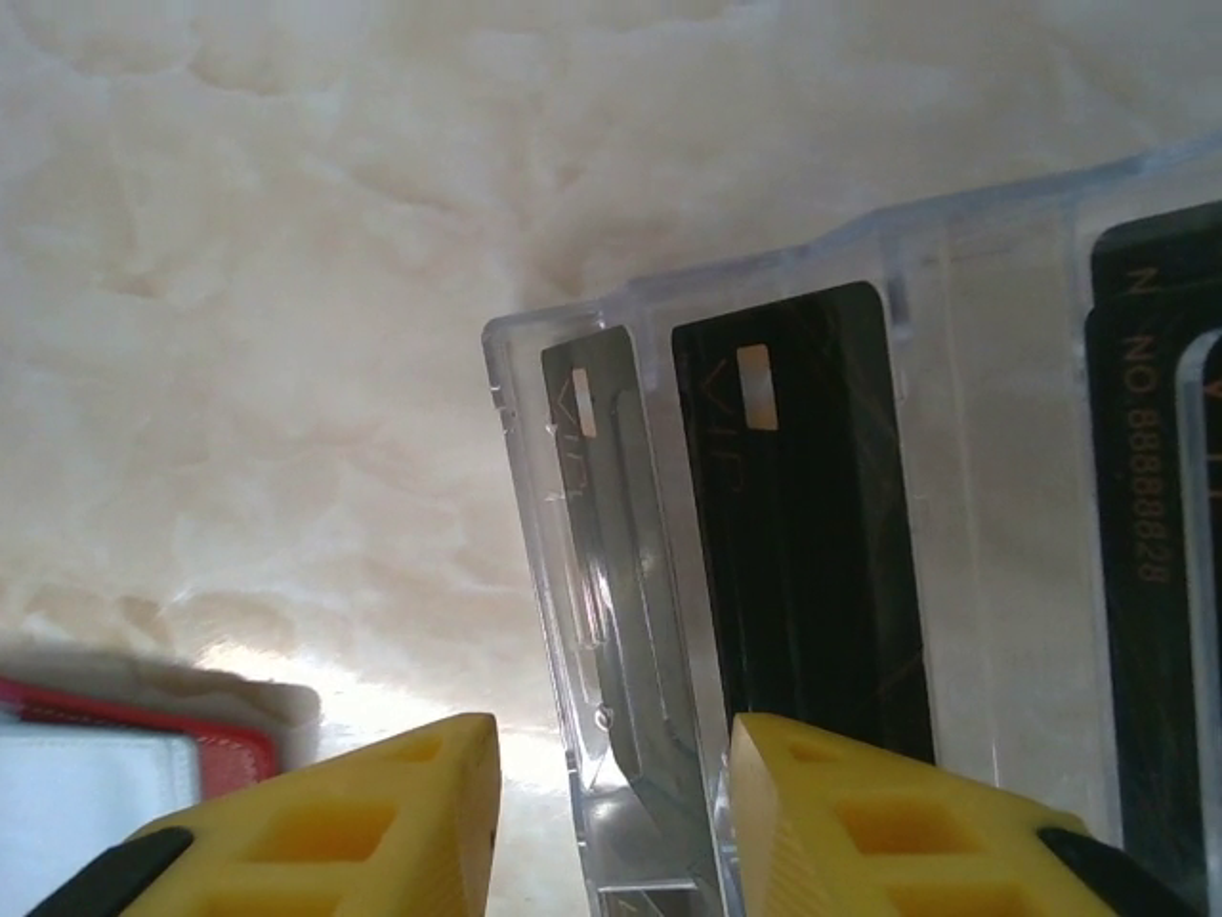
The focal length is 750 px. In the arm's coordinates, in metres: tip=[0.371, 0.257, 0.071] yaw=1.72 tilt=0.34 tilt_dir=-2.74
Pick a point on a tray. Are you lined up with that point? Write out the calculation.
Tray: pixel (526, 476)
Spot straight below the gripper: (640, 604)
Gap right in the image ≈ -0.022 m
Gap up in the image ≈ 0.027 m
Image right, in the arm's axes = (cos(yaw), sin(yaw)) = (cos(1.72), sin(1.72)) = (-0.149, 0.989)
Image up, in the arm's axes = (-sin(yaw), cos(yaw)) = (-0.989, -0.149)
Move = gap right × image right + gap up × image up = -0.022 × (-0.149, 0.989) + 0.027 × (-0.989, -0.149) = (-0.023, -0.026) m
Target = tip + move = (0.371, 0.257) + (-0.023, -0.026) = (0.348, 0.231) m
Distance to move = √((-0.023)² + (-0.026)²) = 0.035 m
Lined up (within 0.02 m)? 0.035 ≥ 0.02, so no
